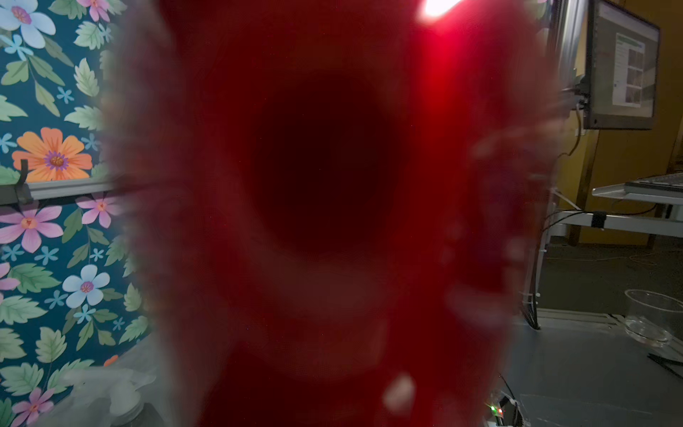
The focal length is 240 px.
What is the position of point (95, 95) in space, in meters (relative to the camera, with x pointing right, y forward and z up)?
(-0.529, 0.535, 0.254)

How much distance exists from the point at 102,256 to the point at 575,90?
3.502ft

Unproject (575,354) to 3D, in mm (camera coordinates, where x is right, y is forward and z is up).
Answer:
(593, 571, -313)

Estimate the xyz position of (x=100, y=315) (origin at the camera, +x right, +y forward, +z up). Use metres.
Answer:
(-0.562, 0.581, -0.231)

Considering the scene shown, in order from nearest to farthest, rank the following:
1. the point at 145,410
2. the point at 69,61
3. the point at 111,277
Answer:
the point at 145,410 → the point at 69,61 → the point at 111,277

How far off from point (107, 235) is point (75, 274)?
10.0cm

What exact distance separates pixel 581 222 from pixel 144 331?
120.9 cm

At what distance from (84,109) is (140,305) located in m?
0.482

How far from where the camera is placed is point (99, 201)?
1.868ft

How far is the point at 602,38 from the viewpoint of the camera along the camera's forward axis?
0.430 meters

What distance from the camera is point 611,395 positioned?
0.471m

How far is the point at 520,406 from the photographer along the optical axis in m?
0.454

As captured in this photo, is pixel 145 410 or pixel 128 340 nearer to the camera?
pixel 145 410

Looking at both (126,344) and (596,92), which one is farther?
(126,344)

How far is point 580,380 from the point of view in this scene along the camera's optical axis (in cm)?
50.2

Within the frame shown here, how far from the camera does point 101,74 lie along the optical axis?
539mm

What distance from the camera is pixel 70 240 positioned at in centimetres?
52.2

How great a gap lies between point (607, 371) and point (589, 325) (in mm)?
192

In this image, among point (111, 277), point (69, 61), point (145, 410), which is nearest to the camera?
point (145, 410)

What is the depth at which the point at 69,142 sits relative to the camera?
504 millimetres

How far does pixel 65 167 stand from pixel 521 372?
107.2 cm

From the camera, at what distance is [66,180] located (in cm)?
50.0

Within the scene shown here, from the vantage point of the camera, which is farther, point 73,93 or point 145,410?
point 73,93
